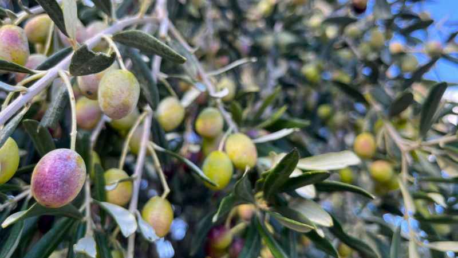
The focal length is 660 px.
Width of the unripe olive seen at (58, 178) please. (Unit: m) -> Approximately 0.018 m
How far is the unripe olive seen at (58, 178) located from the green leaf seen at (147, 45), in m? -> Approximately 0.067 m
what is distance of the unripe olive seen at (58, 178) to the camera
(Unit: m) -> Approximately 0.231 m
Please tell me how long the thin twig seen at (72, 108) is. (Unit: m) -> Approximately 0.029 m
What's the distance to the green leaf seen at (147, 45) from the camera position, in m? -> Approximately 0.266 m
